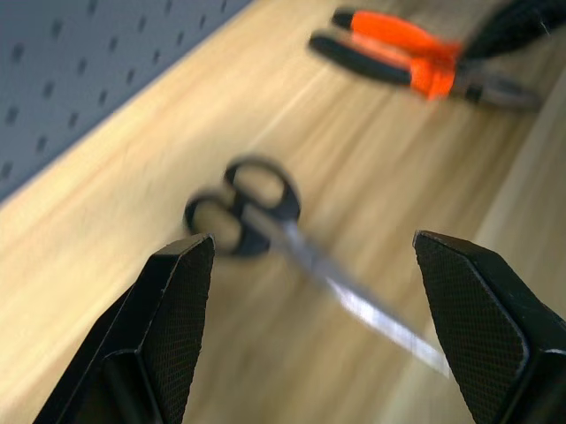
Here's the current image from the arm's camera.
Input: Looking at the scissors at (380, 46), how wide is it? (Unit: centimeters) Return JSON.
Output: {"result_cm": 4.0}
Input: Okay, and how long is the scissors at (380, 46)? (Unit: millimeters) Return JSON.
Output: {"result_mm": 151}
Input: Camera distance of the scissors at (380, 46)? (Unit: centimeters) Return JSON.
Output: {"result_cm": 25.7}
